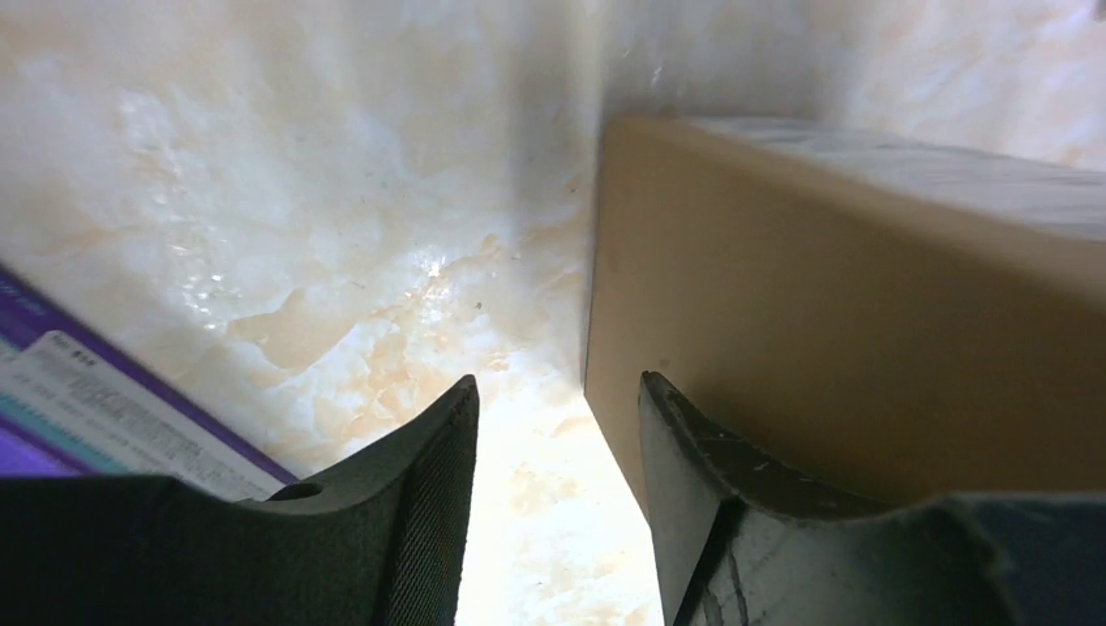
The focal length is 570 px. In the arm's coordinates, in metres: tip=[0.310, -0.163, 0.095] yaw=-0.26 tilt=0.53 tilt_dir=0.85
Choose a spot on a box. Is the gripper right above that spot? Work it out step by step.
Box: at (851, 277)
Spot straight below the gripper: (510, 286)
Gap right in the picture ≈ 0.039 m
Gap up in the picture ≈ 0.044 m
Picture right, in the arm's axes = (cos(yaw), sin(yaw)) = (cos(-0.26), sin(-0.26)) = (0.966, -0.257)
Picture up, in the arm's axes = (-sin(yaw), cos(yaw)) = (0.257, 0.966)
Move = gap right × picture right + gap up × picture up = 0.039 × (0.966, -0.257) + 0.044 × (0.257, 0.966) = (0.049, 0.032) m
Target = tip + move = (0.310, -0.163) + (0.049, 0.032) = (0.359, -0.131) m
Length of the move = √(0.049² + 0.032²) = 0.059 m
Lined up (within 0.02 m)? 0.059 ≥ 0.02, so no
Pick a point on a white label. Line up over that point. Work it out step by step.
White label: at (78, 391)
Spot straight below the gripper: (510, 286)
Gap right in the picture ≈ -0.138 m
Gap up in the picture ≈ -0.013 m
Picture right, in the arm's axes = (cos(yaw), sin(yaw)) = (cos(-0.26), sin(-0.26)) = (0.966, -0.257)
Picture up, in the arm's axes = (-sin(yaw), cos(yaw)) = (0.257, 0.966)
Move = gap right × picture right + gap up × picture up = -0.138 × (0.966, -0.257) + (-0.013) × (0.257, 0.966) = (-0.137, 0.023) m
Target = tip + move = (0.310, -0.163) + (-0.137, 0.023) = (0.173, -0.140) m
Length of the move = √((-0.137)² + 0.023²) = 0.139 m
Lined up before moving (within 0.02 m)? 0.139 ≥ 0.02, so no
